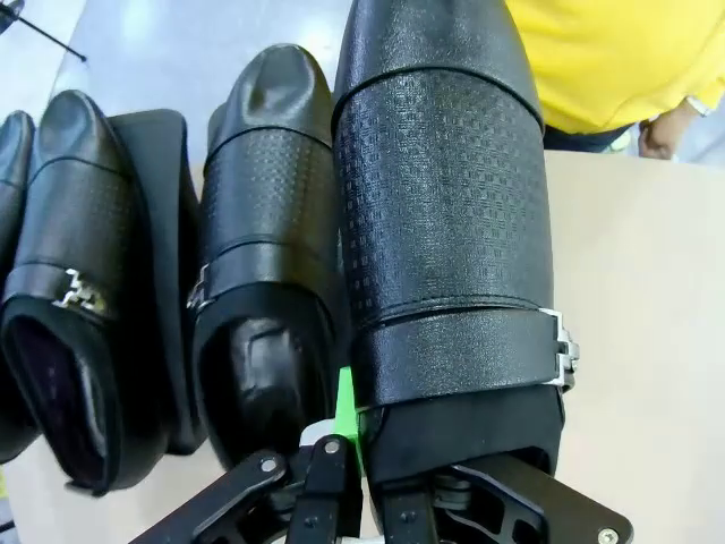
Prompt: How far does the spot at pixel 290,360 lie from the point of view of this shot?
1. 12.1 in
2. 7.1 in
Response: 2.

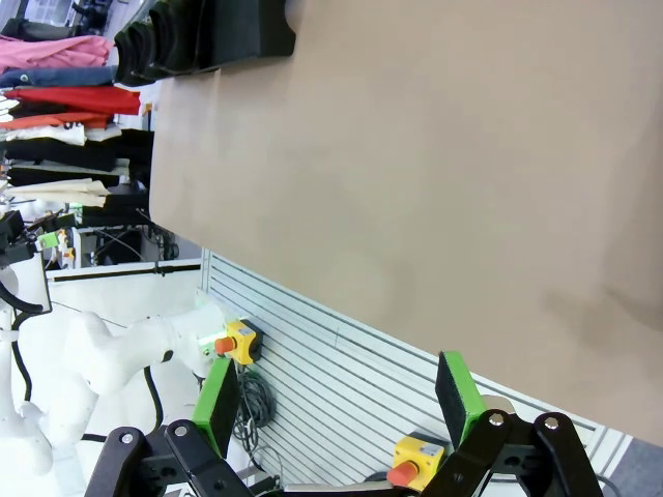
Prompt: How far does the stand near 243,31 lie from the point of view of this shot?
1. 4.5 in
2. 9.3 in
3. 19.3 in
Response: 3.

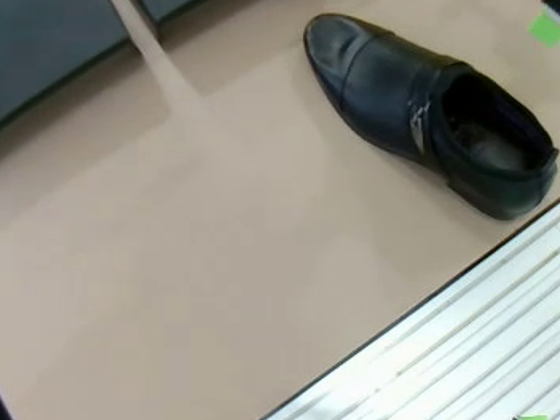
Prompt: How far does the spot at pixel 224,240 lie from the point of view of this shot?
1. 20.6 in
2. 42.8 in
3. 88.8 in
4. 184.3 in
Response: 1.

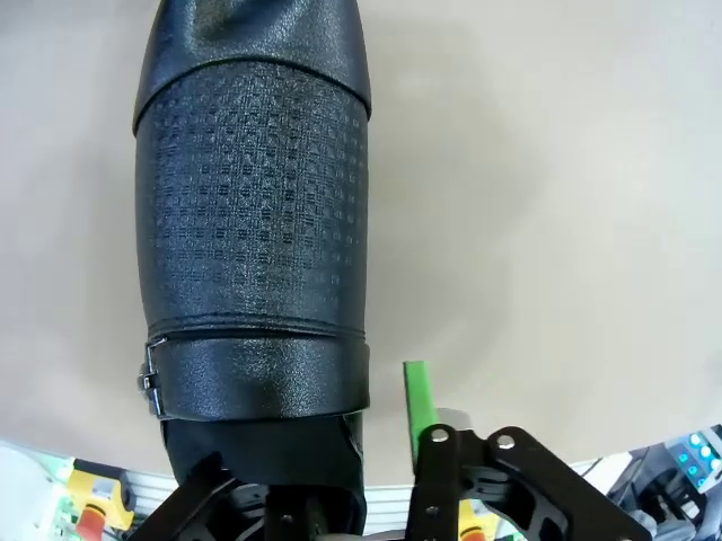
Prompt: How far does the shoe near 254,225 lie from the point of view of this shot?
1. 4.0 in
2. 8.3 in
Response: 1.

